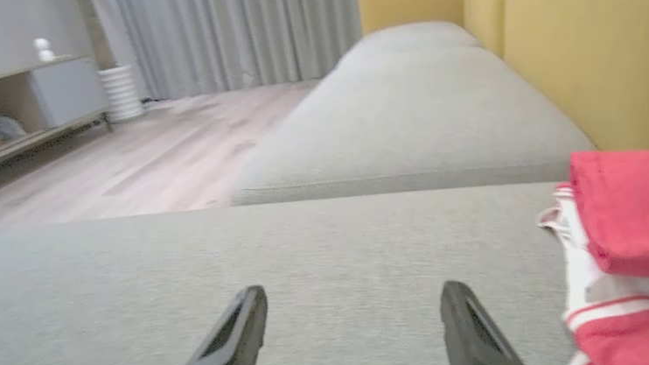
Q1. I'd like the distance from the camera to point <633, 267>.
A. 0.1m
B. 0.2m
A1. B.

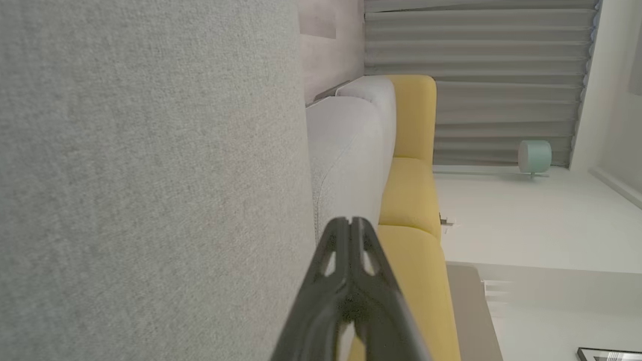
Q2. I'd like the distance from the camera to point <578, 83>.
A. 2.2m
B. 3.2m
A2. B.

